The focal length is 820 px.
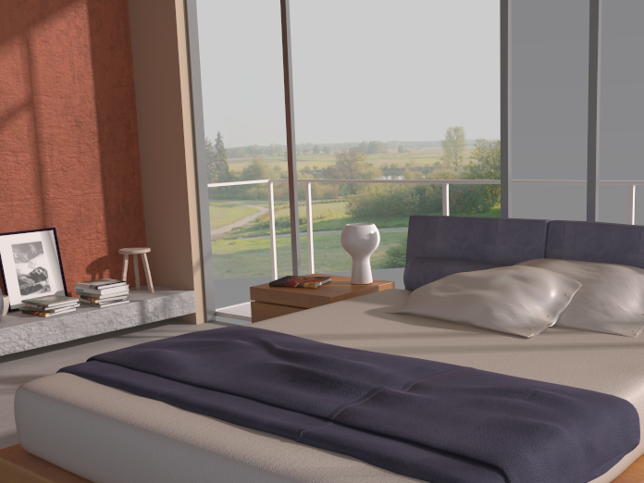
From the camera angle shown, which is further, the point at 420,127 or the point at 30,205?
the point at 420,127

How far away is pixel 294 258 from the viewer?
5.83 meters

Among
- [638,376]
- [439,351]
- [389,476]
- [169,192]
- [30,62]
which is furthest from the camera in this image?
[169,192]

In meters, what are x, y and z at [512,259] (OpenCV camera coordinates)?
(0.96, 0.09, 4.10)

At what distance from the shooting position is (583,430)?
220 centimetres

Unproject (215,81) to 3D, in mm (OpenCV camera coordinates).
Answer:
(-2917, -4358, 22827)

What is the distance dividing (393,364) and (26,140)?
407 cm

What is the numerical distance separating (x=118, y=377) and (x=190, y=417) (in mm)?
529

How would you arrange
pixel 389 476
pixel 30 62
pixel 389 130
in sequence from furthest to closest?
pixel 389 130, pixel 30 62, pixel 389 476

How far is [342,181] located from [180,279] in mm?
1494

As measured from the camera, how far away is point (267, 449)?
2.17m

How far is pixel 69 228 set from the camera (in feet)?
20.5

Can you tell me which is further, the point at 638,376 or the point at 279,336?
the point at 279,336

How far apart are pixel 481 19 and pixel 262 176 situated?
770cm

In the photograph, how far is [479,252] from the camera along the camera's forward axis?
422 cm

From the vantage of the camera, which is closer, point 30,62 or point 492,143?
point 30,62

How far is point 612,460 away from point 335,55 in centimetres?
2167

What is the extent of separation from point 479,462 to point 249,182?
501 centimetres

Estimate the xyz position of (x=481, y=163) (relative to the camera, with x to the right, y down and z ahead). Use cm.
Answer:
(470, -230, 2413)

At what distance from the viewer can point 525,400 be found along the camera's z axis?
2372mm

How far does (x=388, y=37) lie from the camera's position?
2334cm

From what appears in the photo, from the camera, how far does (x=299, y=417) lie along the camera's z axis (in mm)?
2360

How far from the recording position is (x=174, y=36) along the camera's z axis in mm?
6221
